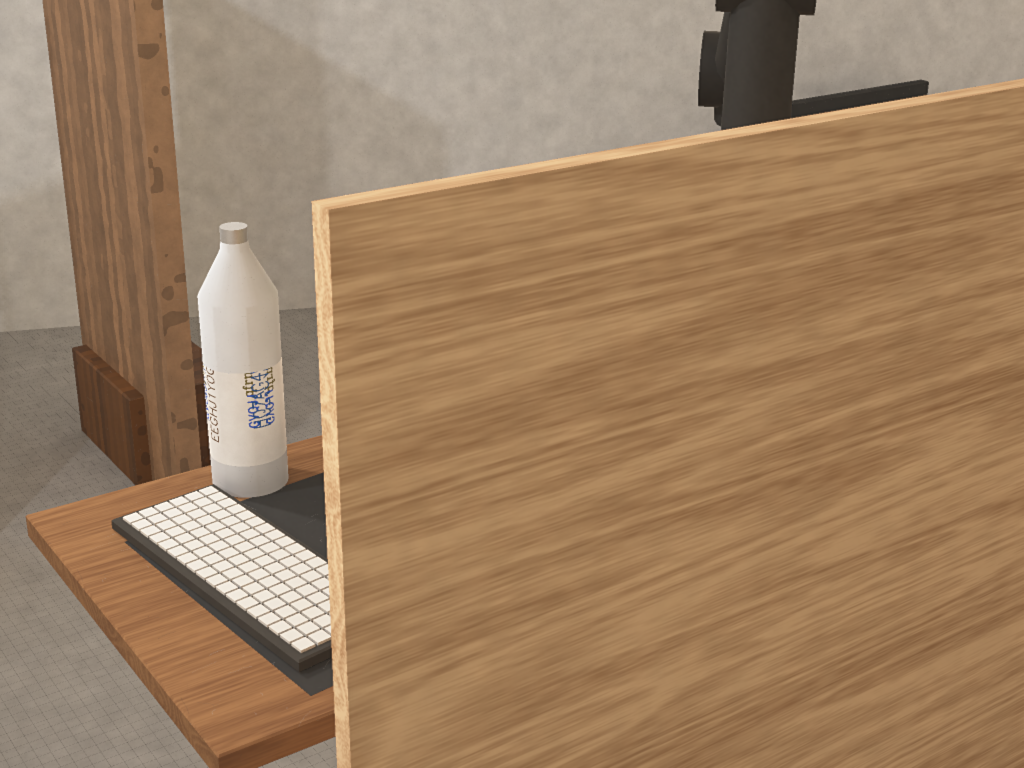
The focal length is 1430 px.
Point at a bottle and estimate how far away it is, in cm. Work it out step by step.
Position in the image: (243, 370)
Edge pixels: (232, 222), (253, 496)
Apparent size = √((253 − 232)² + (496 − 222)²) = 275 px
Physical size ≈ 31.7 cm
Depth = focal length × physical size / apparent size = 1430 × 31.7 / 275 = 164.8 cm
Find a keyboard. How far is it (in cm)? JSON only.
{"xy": [241, 569], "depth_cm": 146.8}
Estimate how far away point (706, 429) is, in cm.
104.8
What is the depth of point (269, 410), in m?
1.615
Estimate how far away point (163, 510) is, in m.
1.579
